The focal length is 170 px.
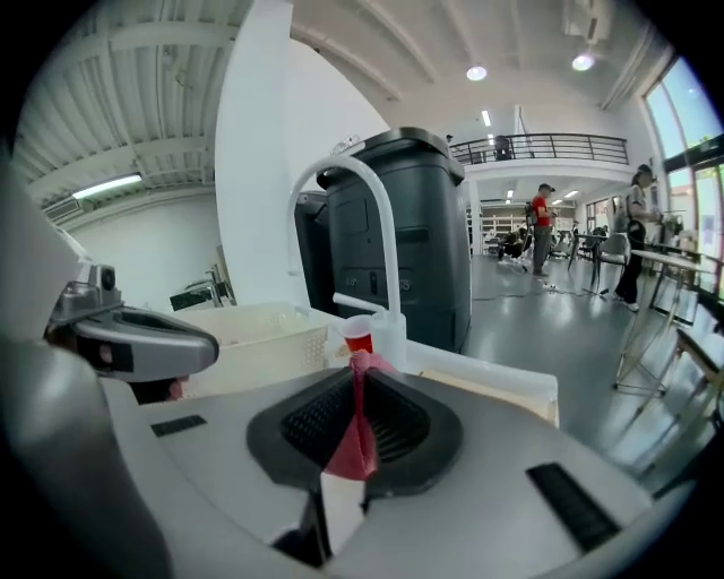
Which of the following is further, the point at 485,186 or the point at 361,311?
the point at 485,186

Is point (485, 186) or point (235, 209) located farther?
point (485, 186)

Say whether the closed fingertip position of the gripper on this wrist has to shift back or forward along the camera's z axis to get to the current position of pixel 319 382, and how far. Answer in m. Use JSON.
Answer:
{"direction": "back", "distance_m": 0.024}

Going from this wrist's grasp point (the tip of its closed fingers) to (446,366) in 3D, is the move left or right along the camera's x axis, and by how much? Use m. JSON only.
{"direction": "right", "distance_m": 0.143}

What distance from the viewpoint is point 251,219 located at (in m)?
0.464

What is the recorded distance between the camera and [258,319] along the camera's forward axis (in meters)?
0.437

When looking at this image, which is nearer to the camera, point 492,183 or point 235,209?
point 235,209

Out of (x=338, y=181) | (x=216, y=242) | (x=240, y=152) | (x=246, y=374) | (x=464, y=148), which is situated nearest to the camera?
(x=246, y=374)

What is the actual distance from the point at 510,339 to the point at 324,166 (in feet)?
5.065

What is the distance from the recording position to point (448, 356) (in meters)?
0.261

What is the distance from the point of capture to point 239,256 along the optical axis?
1.489ft

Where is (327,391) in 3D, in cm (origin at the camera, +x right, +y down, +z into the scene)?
(-1.8, 5.3, 7.6)

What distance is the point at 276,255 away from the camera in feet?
1.778

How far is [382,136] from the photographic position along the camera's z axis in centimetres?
40.0

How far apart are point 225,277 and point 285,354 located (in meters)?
1.481

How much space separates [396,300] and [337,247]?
541 mm

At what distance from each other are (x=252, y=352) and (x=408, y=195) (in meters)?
0.545

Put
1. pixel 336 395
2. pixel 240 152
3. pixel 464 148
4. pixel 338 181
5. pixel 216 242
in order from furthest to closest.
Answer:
pixel 464 148 > pixel 216 242 > pixel 338 181 > pixel 240 152 > pixel 336 395

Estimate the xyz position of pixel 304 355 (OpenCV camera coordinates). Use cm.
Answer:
(-10.8, 13.0, 29.5)

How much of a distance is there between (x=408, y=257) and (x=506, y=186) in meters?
5.989

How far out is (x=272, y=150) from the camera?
0.460m

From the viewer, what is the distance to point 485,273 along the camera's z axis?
2.644m

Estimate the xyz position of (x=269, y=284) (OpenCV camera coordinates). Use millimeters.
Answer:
(-315, -5, 536)

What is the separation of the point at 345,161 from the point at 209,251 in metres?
4.009

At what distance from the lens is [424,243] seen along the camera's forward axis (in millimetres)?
492

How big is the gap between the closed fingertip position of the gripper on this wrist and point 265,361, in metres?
0.210

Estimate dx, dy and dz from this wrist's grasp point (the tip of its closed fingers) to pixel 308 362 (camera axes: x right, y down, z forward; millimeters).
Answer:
(-98, 94, 196)
